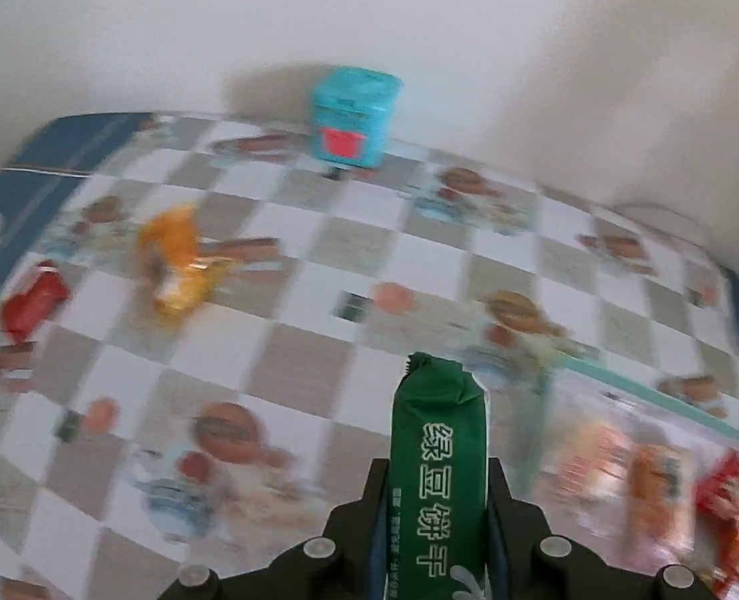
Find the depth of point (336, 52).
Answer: 0.400 meters
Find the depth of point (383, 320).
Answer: 0.311 meters
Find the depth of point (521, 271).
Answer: 0.357 meters
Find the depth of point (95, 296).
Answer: 0.305 meters
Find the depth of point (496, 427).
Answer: 0.265 meters
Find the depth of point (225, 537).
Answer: 0.209 meters
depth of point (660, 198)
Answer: 0.405 meters
